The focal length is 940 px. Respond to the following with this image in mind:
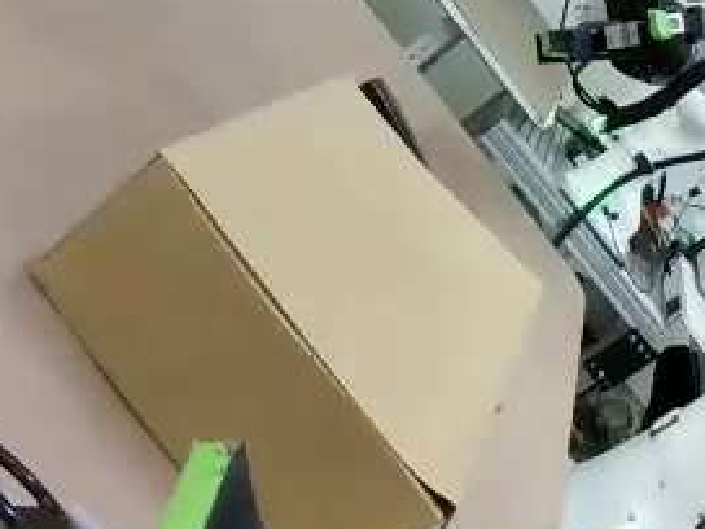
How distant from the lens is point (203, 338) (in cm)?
36.9

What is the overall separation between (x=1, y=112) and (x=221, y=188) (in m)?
0.133

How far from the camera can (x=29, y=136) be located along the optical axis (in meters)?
0.432

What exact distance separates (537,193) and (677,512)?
1.084 metres

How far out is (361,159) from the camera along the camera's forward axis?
1.642 ft

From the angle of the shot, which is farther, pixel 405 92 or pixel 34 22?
pixel 405 92

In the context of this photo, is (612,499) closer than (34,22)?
No

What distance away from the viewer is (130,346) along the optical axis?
38.1cm

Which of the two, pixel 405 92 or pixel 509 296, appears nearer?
pixel 509 296

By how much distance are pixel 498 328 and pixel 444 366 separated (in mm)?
88

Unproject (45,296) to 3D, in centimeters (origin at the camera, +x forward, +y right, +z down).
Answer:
(38.5, -13.0, 1.5)

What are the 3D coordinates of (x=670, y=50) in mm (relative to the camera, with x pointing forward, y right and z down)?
(769, 276, -184)

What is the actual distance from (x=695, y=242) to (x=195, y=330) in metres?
2.154

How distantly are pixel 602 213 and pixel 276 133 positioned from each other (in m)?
1.594

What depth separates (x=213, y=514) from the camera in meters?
0.126

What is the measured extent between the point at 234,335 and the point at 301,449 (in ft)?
0.174

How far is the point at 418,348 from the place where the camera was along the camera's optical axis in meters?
0.428

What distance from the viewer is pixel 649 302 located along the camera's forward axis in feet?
6.317

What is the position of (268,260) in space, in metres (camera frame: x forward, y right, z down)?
(0.369, -0.033, -0.001)

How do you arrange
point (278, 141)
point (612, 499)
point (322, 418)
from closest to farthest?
point (322, 418) → point (278, 141) → point (612, 499)

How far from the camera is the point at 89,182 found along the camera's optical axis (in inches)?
17.84

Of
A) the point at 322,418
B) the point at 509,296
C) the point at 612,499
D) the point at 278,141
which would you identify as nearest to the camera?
the point at 322,418

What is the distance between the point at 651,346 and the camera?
192.9cm
